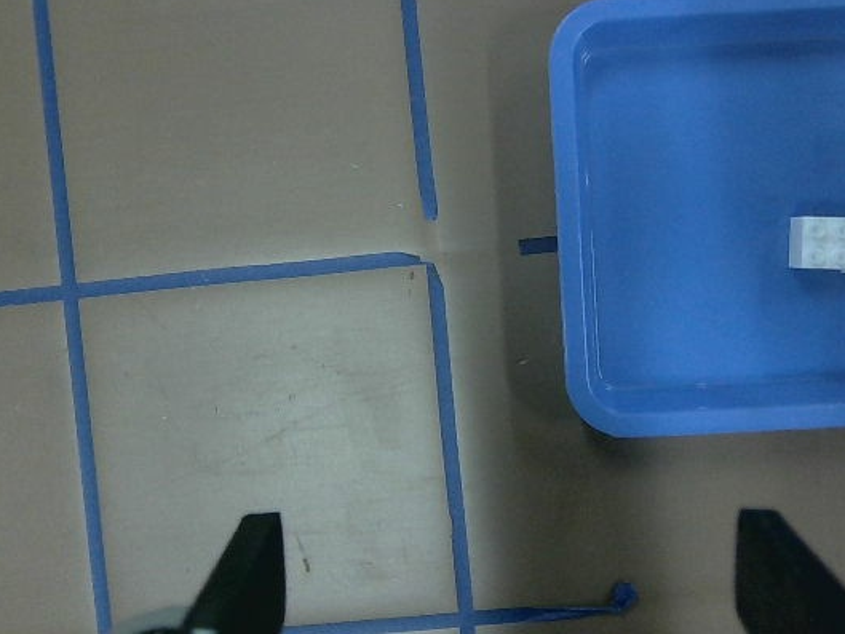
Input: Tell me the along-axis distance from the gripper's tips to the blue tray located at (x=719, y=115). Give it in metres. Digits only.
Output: 0.328
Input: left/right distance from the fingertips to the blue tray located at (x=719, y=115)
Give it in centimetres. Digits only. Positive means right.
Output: 15.3
